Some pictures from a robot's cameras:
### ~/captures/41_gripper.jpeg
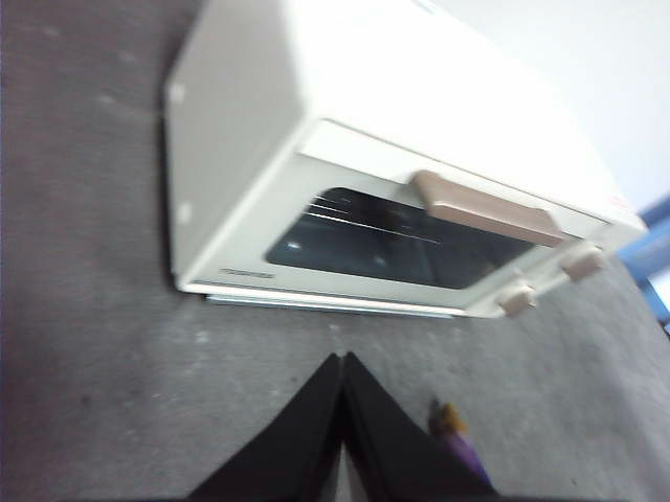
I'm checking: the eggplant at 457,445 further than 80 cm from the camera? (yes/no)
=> No.
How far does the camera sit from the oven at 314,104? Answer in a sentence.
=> Relative to the camera, the oven at 314,104 sits at a depth of 22.1 cm.
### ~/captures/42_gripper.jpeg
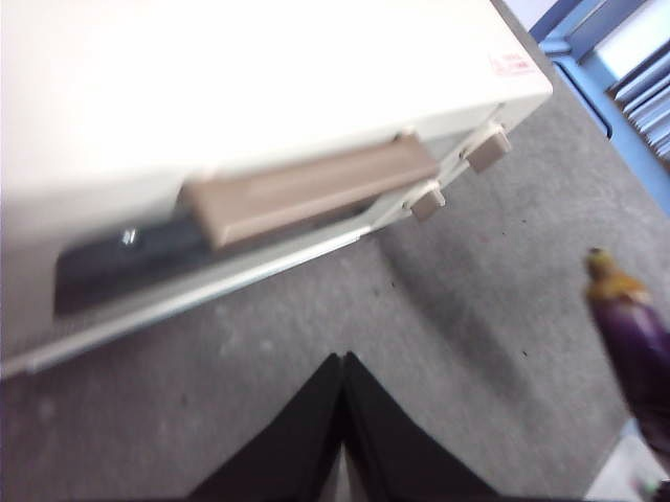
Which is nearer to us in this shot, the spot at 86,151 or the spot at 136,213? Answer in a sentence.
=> Of the spot at 86,151 and the spot at 136,213, the shallower in depth is the spot at 86,151.
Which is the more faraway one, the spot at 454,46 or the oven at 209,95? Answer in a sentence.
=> Comparing how far the spot at 454,46 and the oven at 209,95 are from the camera, the farther is the spot at 454,46.
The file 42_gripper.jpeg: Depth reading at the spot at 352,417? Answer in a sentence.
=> The camera sees the spot at 352,417 at a depth of 9.6 cm.
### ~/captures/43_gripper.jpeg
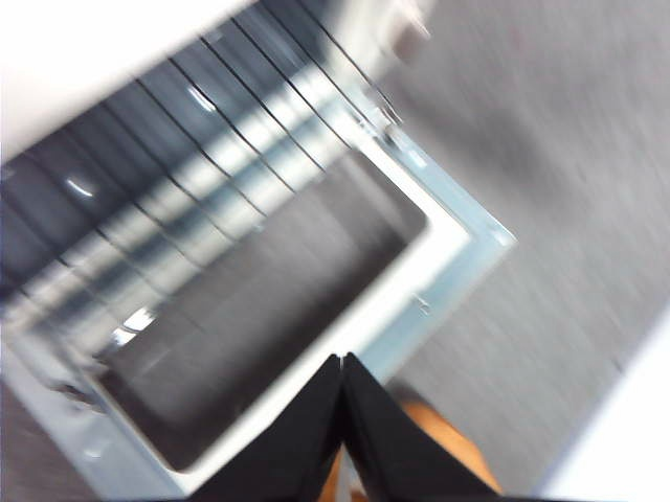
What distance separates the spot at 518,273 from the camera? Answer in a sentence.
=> The distance from the camera to the spot at 518,273 is 38.2 cm.
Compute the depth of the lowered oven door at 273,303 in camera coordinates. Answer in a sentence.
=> The camera sees the lowered oven door at 273,303 at a depth of 33.9 cm.
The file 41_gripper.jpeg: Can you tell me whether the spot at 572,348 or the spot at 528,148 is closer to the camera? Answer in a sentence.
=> Of the spot at 572,348 and the spot at 528,148, the one in front from the camera's view is the spot at 528,148.
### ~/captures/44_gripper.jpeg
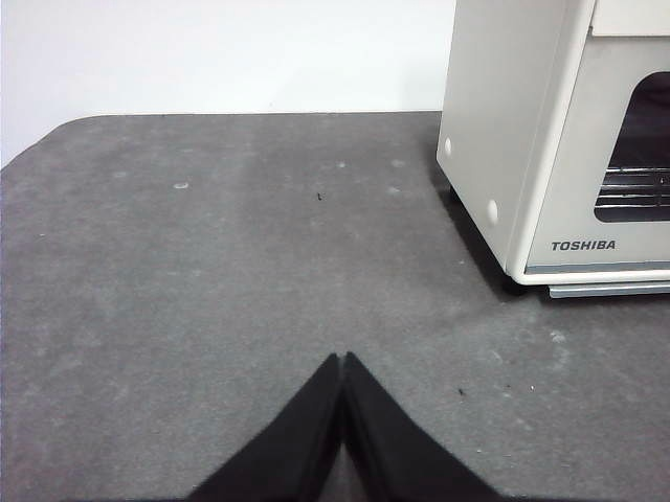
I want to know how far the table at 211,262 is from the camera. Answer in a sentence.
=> The camera depth at the table at 211,262 is 37.7 cm.
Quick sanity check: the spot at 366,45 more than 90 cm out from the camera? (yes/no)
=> No.
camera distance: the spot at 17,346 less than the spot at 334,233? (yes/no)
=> Yes.
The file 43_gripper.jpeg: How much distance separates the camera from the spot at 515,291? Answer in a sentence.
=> The range from the camera to the spot at 515,291 is 37.8 cm.
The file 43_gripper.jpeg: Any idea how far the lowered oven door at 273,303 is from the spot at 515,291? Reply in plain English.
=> Straight-line distance, the lowered oven door at 273,303 to the spot at 515,291: 19.0 cm.
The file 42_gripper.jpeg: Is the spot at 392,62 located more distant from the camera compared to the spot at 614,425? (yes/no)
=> No.
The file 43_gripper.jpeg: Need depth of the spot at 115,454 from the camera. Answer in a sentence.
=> Along the camera's viewing axis, the spot at 115,454 is 30.0 cm out.
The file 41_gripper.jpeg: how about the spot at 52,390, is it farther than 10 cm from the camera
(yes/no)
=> Yes.
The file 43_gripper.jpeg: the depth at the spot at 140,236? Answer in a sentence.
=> By my estimate, the spot at 140,236 is 32.2 cm from the camera.
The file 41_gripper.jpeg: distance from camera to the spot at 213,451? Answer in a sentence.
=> The distance from the camera to the spot at 213,451 is 30.9 cm.
